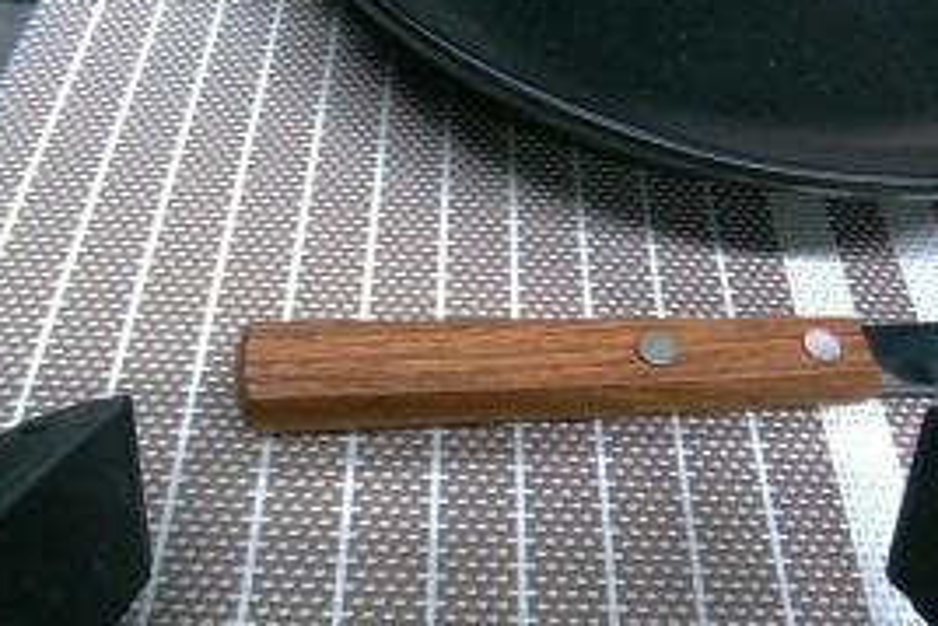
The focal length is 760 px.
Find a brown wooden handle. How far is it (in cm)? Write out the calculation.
Pixel: (330, 375)
Endpoints: (239, 377), (872, 367)
Apparent size = √((872 - 239)² + (377 - 367)²) = 633 px
Actual size ≈ 9.6 cm
Distance = focal length × actual size / apparent size = 760 × 9.6 / 633 = 11.5 cm
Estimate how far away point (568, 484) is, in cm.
11.5
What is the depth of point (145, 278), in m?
0.129
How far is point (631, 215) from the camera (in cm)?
14.2
